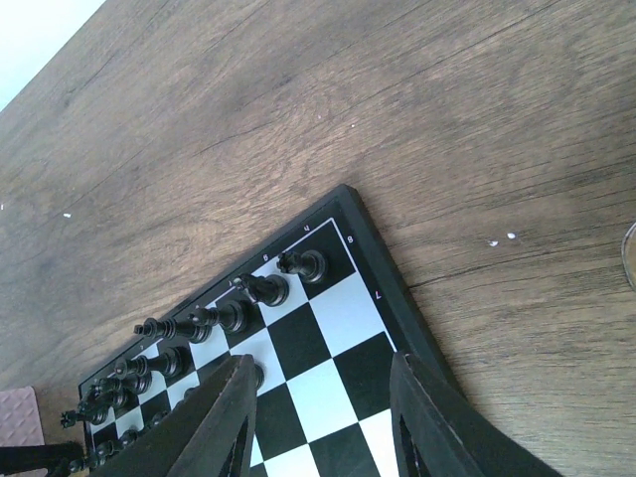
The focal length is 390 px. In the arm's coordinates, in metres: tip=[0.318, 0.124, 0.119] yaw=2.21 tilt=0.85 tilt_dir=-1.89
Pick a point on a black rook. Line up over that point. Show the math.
Black rook: at (303, 264)
Where the gripper would land: (444, 354)
Offset right in the image ≈ -0.056 m
Offset up in the image ≈ 0.043 m
Image right, in the arm's axes = (cos(yaw), sin(yaw)) = (cos(2.21), sin(2.21)) = (-0.597, 0.803)
Image up, in the arm's axes = (-sin(yaw), cos(yaw)) = (-0.803, -0.597)
Move = offset right × image right + offset up × image up = -0.056 × (-0.597, 0.803) + 0.043 × (-0.803, -0.597) = (-0.001, -0.071) m
Target = tip + move = (0.318, 0.124) + (-0.001, -0.071) = (0.317, 0.053) m
Length of the move = √((-0.001)² + (-0.071)²) = 0.071 m
Already lined up (within 0.02 m)? 0.071 ≥ 0.02, so no
